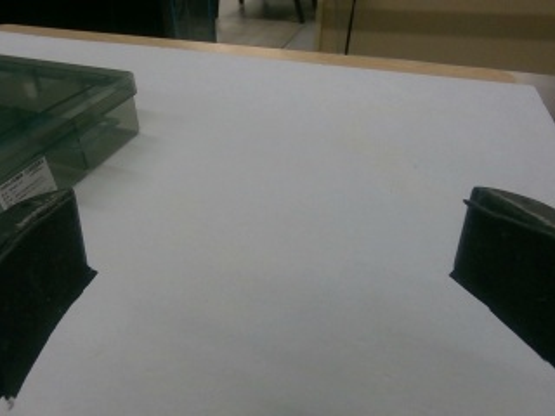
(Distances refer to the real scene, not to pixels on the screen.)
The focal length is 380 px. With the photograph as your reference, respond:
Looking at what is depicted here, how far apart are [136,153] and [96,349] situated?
15.8 centimetres

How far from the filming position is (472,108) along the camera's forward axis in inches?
13.03

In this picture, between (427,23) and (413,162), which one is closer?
(413,162)

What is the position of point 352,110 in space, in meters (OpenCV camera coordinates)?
(0.063, -0.084, 0.329)

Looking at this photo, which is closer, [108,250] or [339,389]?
[339,389]

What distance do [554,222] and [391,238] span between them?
134 mm

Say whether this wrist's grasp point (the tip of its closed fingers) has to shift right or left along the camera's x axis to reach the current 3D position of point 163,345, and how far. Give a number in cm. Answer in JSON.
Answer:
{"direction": "left", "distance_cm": 4.6}

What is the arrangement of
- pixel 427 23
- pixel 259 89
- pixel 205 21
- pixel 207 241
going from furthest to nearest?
pixel 205 21
pixel 427 23
pixel 259 89
pixel 207 241

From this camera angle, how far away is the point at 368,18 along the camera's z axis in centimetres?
141.4

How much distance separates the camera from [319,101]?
1.119 feet

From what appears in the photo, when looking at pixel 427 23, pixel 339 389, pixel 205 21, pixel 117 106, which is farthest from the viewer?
pixel 205 21

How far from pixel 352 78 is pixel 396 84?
0.04 meters

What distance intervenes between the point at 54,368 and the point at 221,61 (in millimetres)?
360

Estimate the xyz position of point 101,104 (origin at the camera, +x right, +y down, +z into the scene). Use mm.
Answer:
(-116, -68, 238)

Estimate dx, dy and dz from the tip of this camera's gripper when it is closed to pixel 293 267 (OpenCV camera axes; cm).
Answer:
(1.0, 2.3, 7.8)

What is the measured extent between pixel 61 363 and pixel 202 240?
0.287 ft

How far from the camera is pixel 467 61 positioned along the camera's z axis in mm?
1412

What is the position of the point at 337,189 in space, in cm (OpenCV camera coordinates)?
(3.7, -1.1, 24.1)

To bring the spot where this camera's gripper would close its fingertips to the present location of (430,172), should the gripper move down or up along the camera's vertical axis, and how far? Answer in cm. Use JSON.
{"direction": "up", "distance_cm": 3.0}

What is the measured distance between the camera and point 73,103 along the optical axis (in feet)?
0.74

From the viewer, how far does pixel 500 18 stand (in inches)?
51.52

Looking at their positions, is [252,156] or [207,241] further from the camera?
[252,156]

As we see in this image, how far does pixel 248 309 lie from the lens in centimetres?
17.0

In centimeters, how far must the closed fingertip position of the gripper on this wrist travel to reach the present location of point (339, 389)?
7.4

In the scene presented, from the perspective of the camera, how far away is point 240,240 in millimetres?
204

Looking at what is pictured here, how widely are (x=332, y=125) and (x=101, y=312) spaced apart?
22.0cm

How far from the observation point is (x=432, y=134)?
29.6 centimetres
